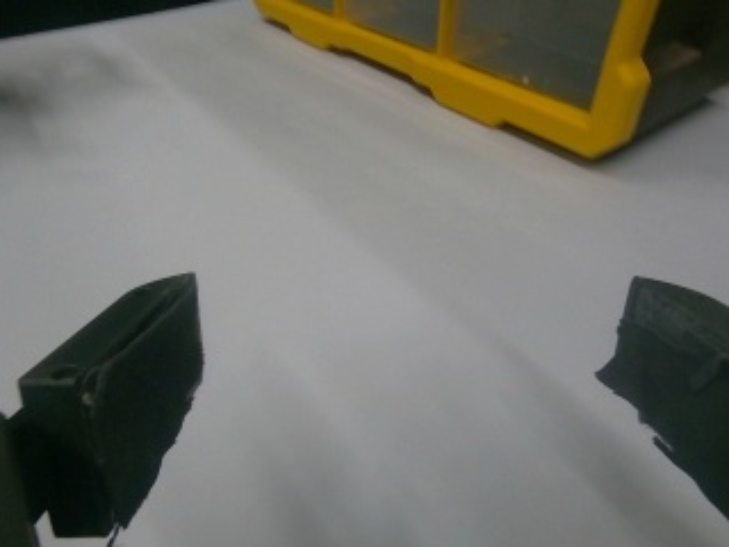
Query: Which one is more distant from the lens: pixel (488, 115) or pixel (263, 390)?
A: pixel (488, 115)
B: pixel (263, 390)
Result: A
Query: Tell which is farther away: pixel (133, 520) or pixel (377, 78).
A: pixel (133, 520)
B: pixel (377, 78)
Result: B
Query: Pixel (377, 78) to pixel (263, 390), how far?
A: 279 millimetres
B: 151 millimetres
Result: A
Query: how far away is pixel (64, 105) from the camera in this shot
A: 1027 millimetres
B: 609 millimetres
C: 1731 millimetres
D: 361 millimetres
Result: D
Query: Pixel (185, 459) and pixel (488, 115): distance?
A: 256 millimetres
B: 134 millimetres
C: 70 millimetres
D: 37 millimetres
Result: A
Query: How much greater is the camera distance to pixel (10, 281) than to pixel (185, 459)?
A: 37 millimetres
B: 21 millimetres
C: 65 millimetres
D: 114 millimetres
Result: C
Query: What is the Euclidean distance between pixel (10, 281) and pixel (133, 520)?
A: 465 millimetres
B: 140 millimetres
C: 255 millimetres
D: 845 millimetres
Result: B
